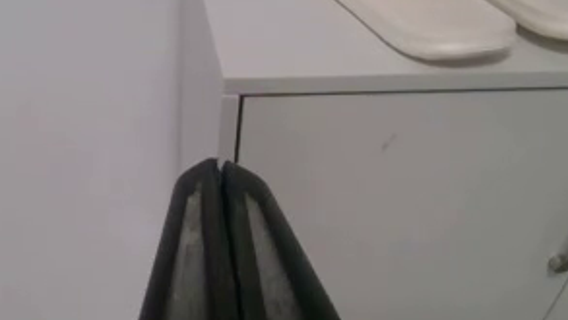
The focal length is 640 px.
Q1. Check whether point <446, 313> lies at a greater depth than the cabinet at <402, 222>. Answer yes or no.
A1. yes

